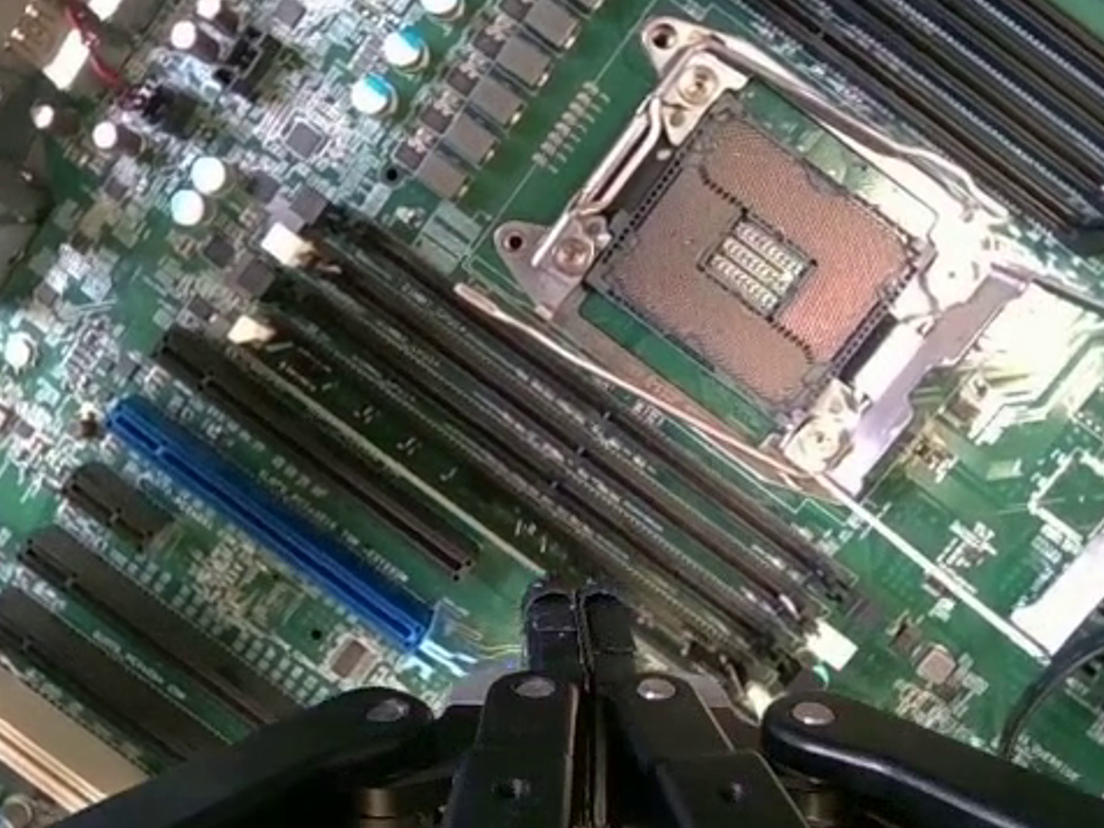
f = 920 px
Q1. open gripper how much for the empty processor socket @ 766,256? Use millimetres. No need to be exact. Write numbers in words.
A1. fifty-nine millimetres

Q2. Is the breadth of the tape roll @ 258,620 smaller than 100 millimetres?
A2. not in this picture

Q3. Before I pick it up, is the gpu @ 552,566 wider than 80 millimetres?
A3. not in this picture

